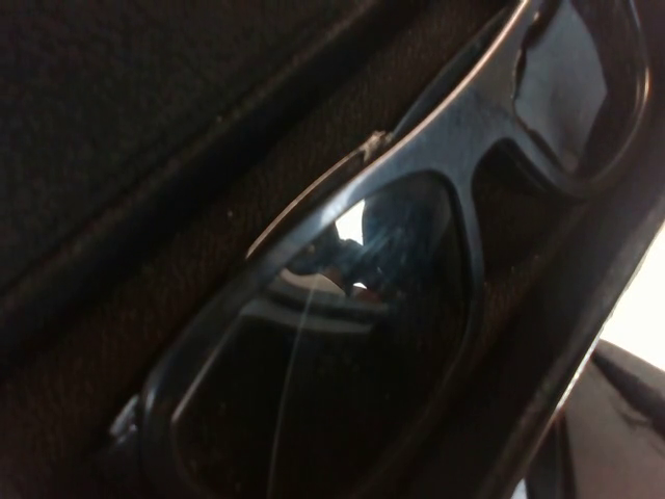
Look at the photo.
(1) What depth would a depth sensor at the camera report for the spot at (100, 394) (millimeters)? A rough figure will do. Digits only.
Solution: 85
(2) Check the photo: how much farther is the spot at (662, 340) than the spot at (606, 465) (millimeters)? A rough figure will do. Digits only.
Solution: 78
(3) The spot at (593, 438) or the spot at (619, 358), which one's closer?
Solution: spot at (593, 438)
